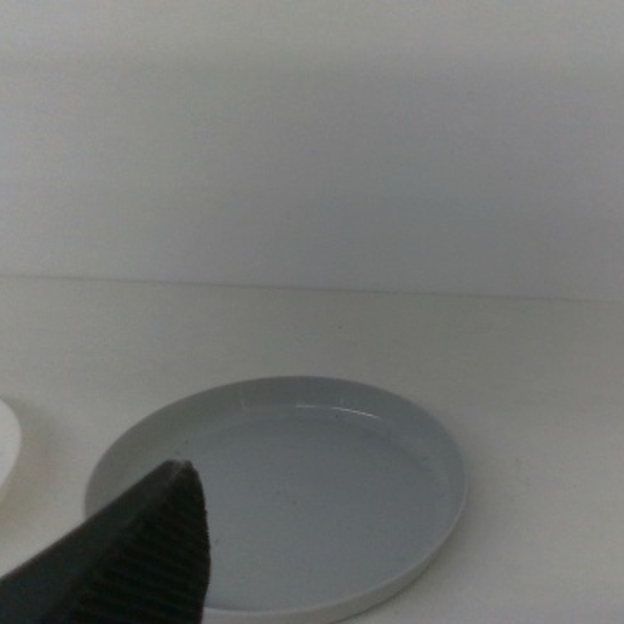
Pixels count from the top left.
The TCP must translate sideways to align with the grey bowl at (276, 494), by 7.2 cm left.
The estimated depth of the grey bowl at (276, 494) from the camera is 40.4 cm.
